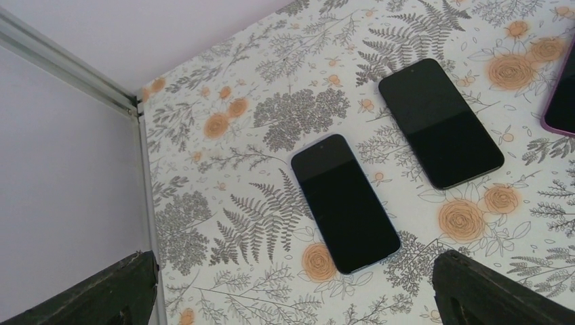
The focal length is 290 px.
Measure the width of the black phone at [455, 150] from the image. [m] No need to be exact.
My estimate is 0.07 meters.

Q: distance between the black phone at [455, 150] and the purple case at [546, 125]? [m] No need to be exact.
Estimated: 0.08 meters.

